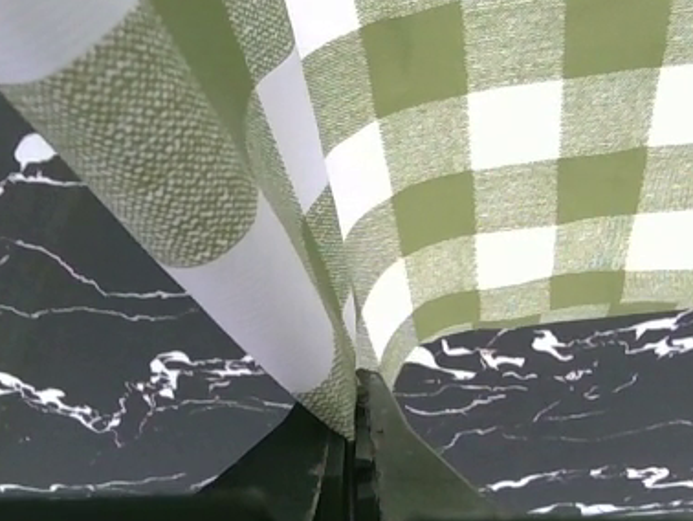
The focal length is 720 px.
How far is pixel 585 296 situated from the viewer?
0.239 m

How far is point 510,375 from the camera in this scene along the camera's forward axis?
27.7 cm

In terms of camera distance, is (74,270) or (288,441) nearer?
(288,441)

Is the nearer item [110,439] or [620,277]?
[620,277]

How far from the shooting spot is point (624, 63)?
0.176 metres

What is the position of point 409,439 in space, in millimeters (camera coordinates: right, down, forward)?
(9, 26, 103)

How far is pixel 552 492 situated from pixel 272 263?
29.9 centimetres

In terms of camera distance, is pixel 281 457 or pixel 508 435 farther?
pixel 508 435

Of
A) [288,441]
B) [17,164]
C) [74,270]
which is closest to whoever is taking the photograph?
[288,441]

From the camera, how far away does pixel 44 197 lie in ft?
0.678

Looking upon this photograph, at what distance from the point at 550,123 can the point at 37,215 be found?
0.486ft

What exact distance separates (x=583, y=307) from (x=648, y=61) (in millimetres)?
95

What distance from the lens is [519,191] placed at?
0.672 feet

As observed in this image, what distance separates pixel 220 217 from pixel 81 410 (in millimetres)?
223

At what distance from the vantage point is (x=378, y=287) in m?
0.229

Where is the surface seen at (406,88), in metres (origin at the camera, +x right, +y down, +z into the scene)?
(0.015, -0.043, 0.180)

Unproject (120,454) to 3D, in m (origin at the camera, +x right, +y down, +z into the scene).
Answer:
(-0.100, 0.086, 0.315)

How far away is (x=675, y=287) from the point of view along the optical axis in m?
0.236

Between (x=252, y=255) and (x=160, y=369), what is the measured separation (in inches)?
7.19

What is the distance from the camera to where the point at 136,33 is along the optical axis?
0.085 meters

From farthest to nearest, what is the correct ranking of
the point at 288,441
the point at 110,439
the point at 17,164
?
the point at 110,439, the point at 17,164, the point at 288,441

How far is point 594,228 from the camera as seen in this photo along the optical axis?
21.6 centimetres

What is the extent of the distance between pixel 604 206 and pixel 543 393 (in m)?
0.105
